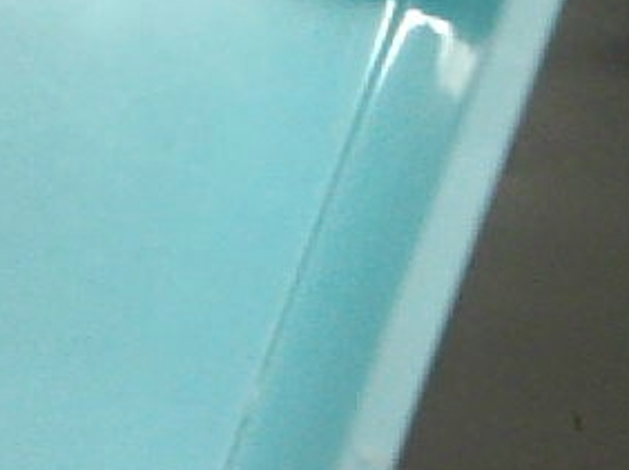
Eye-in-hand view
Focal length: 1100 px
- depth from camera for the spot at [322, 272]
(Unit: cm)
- Approx. 17.6 centimetres.
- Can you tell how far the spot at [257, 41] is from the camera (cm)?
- Approx. 19.1 centimetres.
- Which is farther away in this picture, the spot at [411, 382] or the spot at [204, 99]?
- The spot at [204, 99].
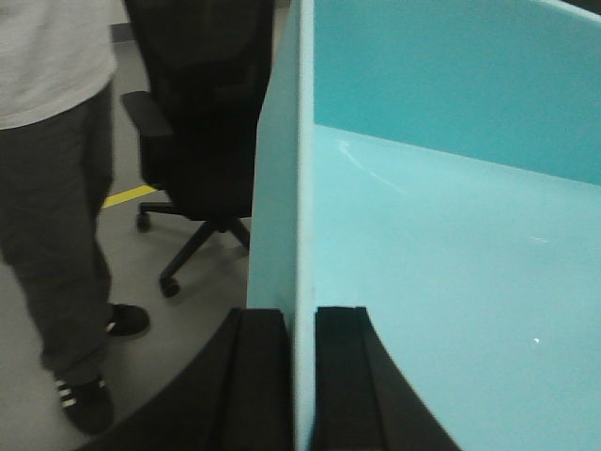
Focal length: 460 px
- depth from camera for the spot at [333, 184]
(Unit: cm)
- Approx. 24.2 centimetres.
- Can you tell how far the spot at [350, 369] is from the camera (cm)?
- Approx. 8.7 centimetres.
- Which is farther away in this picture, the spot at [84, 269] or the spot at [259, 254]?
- The spot at [84, 269].
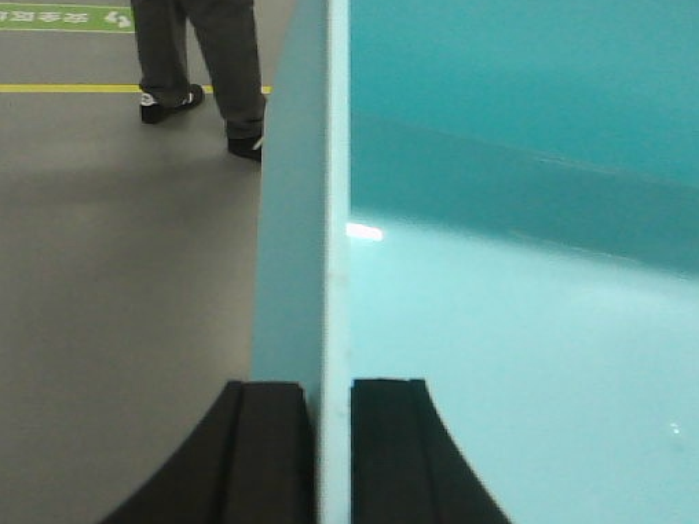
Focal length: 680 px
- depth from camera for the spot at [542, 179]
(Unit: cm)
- Approx. 26.1 centimetres.
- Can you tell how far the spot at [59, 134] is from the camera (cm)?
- Approx. 211.8 centimetres.
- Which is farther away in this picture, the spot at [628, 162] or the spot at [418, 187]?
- The spot at [628, 162].
